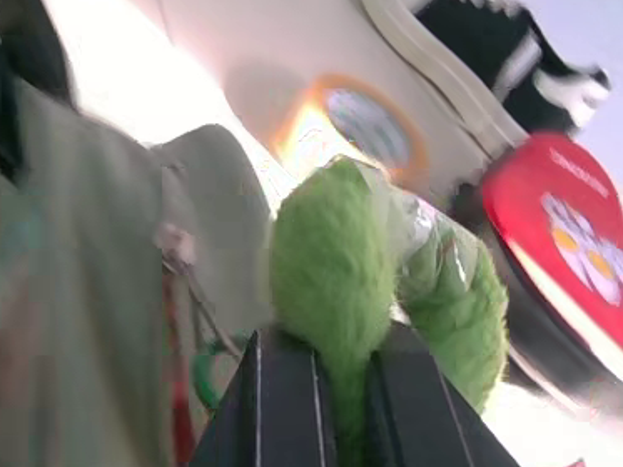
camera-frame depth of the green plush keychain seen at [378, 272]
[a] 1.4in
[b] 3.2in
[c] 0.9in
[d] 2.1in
b

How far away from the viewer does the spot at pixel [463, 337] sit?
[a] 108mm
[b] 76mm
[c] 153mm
a

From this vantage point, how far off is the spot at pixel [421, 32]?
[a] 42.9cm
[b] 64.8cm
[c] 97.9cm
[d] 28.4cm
b

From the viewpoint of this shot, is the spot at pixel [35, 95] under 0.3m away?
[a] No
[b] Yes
b

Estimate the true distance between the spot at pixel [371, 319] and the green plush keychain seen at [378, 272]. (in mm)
7mm

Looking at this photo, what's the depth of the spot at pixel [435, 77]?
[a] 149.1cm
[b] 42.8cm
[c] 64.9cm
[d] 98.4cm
c

